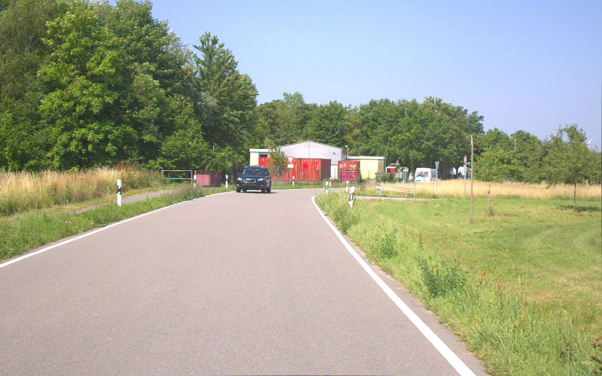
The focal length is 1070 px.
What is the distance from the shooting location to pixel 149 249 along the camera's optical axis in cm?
1941

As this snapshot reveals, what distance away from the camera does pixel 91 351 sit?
29.0ft

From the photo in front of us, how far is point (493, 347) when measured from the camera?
28.9ft

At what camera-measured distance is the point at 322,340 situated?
31.4ft

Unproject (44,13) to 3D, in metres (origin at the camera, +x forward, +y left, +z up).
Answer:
(78.65, 18.67, 12.41)

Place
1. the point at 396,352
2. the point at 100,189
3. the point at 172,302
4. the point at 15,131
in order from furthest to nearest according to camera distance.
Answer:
the point at 15,131, the point at 100,189, the point at 172,302, the point at 396,352

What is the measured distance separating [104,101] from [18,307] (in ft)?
208

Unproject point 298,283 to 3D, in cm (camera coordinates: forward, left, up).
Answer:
(1436, 1, -132)

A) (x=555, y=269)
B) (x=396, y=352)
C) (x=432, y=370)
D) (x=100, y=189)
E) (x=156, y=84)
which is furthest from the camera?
(x=156, y=84)

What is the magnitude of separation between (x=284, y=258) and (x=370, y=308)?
648 cm

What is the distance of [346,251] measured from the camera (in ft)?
66.9

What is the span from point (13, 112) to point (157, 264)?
60887 mm

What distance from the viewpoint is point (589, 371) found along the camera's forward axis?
23.4 feet

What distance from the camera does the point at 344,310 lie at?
38.2ft

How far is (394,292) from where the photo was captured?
1365cm

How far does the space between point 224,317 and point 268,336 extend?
1293 mm

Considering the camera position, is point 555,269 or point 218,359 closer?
point 218,359

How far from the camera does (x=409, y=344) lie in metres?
9.46

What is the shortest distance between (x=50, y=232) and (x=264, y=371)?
14.1 meters

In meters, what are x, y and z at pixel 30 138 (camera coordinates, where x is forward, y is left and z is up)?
(72.99, 18.26, 3.11)

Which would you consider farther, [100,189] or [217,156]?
[217,156]

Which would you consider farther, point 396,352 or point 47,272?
point 47,272

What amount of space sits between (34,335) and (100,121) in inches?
2687
